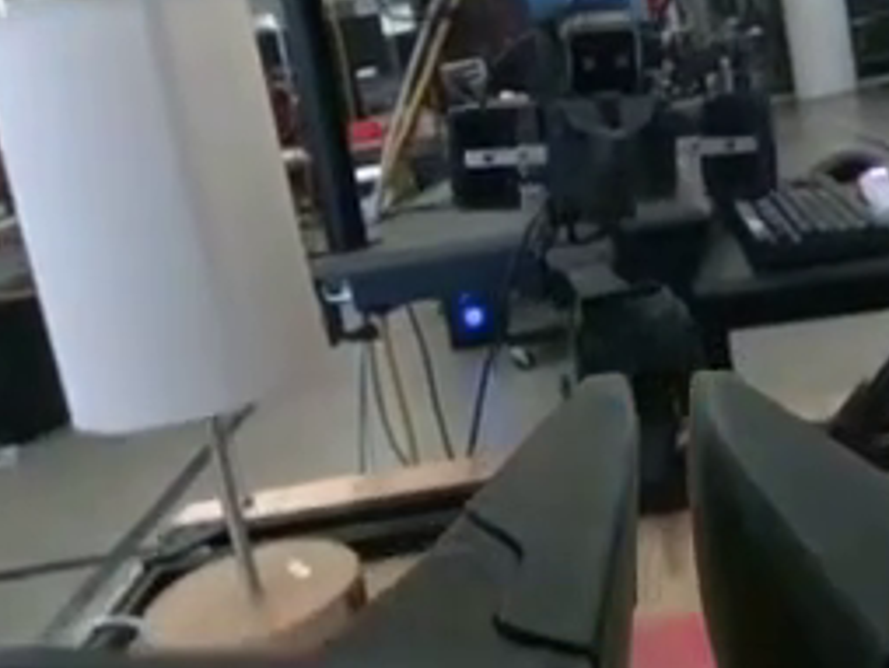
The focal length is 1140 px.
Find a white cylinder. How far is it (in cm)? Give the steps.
Location: (124, 89)
Opposite edges: (21, 234), (282, 168)
Size in pixels = √((282 - 21)² + (234 - 168)²) = 269 px
Actual size ≈ 14.9 cm
Depth = focal length · actual size / size in pixels = 1140 · 14.9 / 269 = 63.1 cm
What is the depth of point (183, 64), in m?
0.625
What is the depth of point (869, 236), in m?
1.150
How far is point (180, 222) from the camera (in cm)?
62.7
